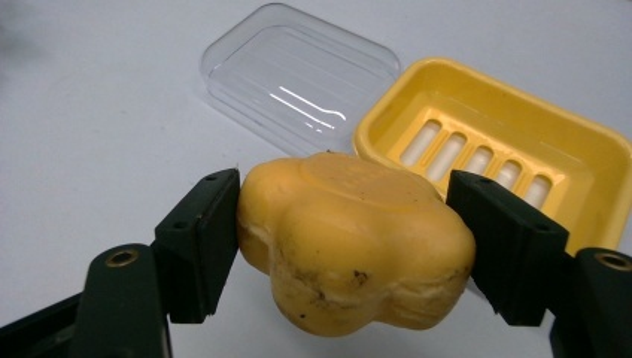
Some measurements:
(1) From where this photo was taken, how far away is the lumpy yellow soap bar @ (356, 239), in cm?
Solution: 7 cm.
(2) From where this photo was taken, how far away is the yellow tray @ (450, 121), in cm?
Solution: 21 cm.
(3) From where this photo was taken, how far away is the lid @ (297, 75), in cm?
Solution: 25 cm.
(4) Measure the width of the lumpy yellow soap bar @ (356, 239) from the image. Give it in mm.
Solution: 59 mm.
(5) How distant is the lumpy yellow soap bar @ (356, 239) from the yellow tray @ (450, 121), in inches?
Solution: 7 in.
